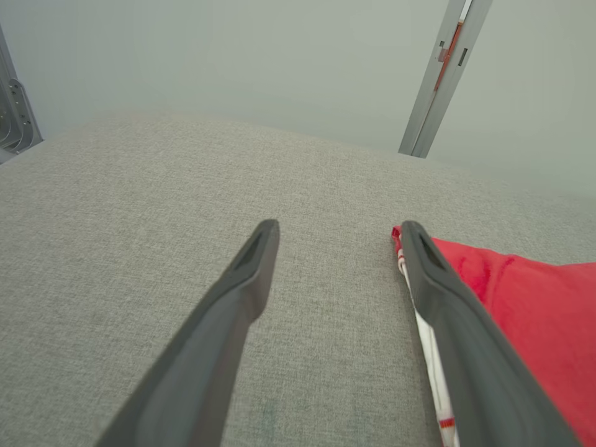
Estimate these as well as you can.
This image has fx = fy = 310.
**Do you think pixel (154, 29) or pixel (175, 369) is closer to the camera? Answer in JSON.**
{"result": "pixel (175, 369)"}

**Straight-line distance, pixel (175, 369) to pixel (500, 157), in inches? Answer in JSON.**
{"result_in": 33.6}

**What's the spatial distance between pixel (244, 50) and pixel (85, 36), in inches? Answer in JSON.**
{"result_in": 14.2}

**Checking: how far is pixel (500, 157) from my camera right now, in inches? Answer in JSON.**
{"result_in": 27.6}

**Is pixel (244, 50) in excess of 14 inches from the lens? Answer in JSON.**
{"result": true}

